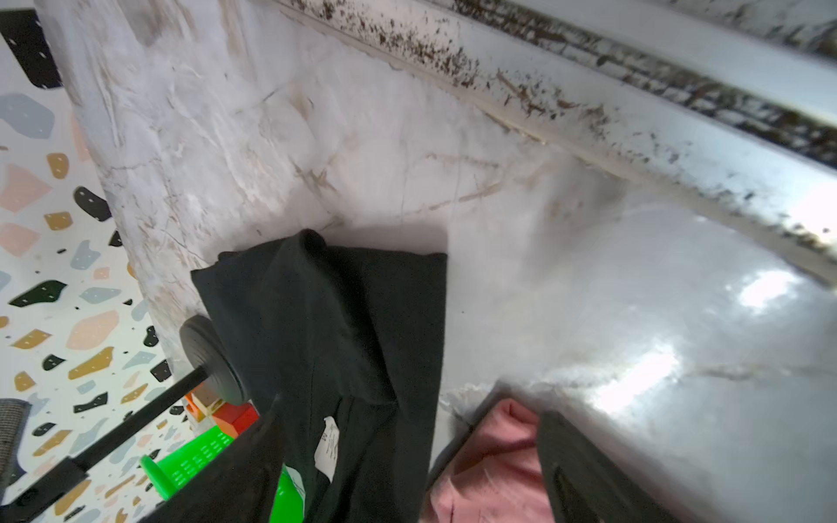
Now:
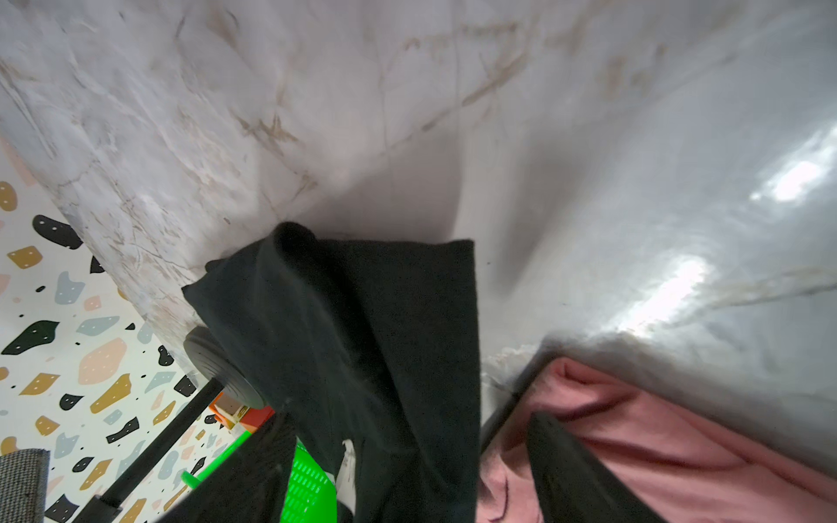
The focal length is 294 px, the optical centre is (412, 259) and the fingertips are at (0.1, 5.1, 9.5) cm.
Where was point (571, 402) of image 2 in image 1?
[511, 436]
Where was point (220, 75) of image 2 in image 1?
[289, 133]
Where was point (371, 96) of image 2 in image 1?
[397, 178]
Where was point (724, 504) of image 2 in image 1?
out of view
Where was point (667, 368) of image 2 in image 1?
[585, 420]
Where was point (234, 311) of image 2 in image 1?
[237, 298]
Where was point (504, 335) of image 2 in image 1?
[467, 371]
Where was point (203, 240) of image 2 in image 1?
[231, 242]
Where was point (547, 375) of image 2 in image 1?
[496, 410]
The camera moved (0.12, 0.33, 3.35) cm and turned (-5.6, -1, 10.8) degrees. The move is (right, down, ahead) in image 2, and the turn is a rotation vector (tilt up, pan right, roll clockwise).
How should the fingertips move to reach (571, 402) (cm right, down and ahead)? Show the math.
Same point in image 1: (511, 436)
Lens distortion: small
Corrected for the turn = (511, 436) rotated by (5.6, 1, -10.8) degrees = (539, 379)
Shift in x = 539 - 571 = -32 px
Pixels from centre = 539 - 412 = 127 px
Depth = (focal length · move right - pixels from centre · move ahead) / shift = (294 · 0.12 - 127 · 3.35) / (-32) = (35.28 - 425.45) / (-32) = -390.17 / (-32) = 12.2 cm
Right of the camera ≈ 6.6 cm
Down from the camera ≈ 5.6 cm
From the fingertips = (right, down, depth) - fingertips = (6.6, 5.6, 12.2) - (0.1, 5.1, 9.5) = (6.5, 0.5, 2.7) cm
Between the fingers? no
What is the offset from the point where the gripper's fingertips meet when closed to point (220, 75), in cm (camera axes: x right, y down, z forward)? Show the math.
Same point in image 1: (289, 133)
Lens distortion: small
Corrected for the turn = (289, 133) rotated by (5.6, 1, -10.8) degrees = (265, 125)
Shift in y = 125 - 75 = 50 px
Pixels from centre = 125 - 259 = -134 px
Depth = (focal length · move down - pixels from centre · move ahead) / shift = (294 · 0.33 - (-134) · 3.35) / 50 = (97.02 - (-448.9)) / 50 = 545.92 / 50 = 10.9 cm
Right of the camera ≈ -7.1 cm
Down from the camera ≈ -6.4 cm
From the fingertips = (right, down, depth) - fingertips = (-7.1, -6.4, 10.9) - (0.1, 5.1, 9.5) = (-7.2, -11.5, 1.4) cm
Between the fingers? no
